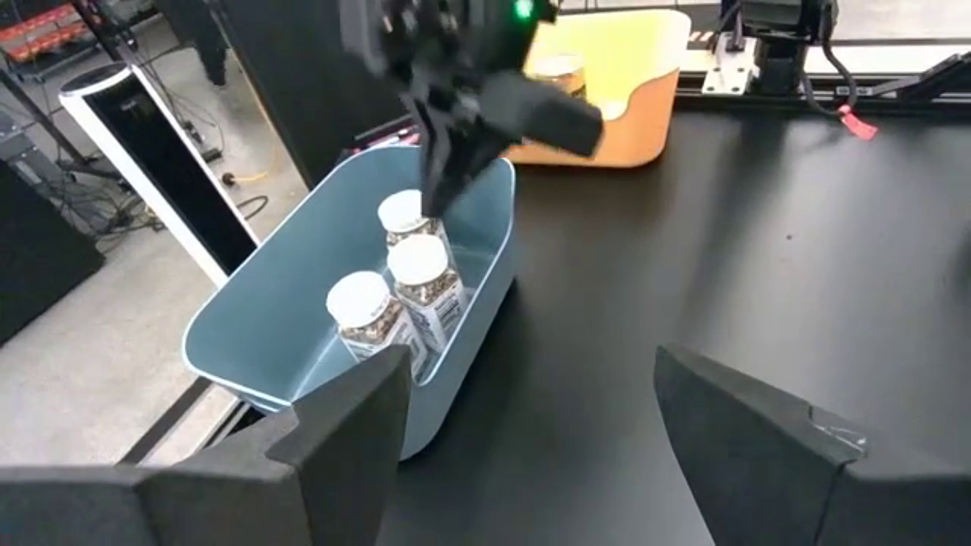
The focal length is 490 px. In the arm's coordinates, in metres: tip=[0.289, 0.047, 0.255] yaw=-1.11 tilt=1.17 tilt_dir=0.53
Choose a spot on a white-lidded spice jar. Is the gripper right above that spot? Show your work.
White-lidded spice jar: pixel (430, 287)
Spot straight below the gripper: below the image
Error right in the image ≈ -0.088 m
Error up in the image ≈ 0.216 m
Image right, in the arm's axes = (cos(yaw), sin(yaw)) = (cos(-1.11), sin(-1.11)) = (0.445, -0.896)
Image up, in the arm's axes = (-sin(yaw), cos(yaw)) = (0.896, 0.445)
Move = error right × image right + error up × image up = -0.088 × (0.445, -0.896) + 0.216 × (0.896, 0.445) = (0.154, 0.175) m
Target = tip + move = (0.289, 0.047) + (0.154, 0.175) = (0.443, 0.222) m
Length of the move = √(0.154² + 0.175²) = 0.233 m
Lined up (within 0.02 m)? 0.233 ≥ 0.02, so no
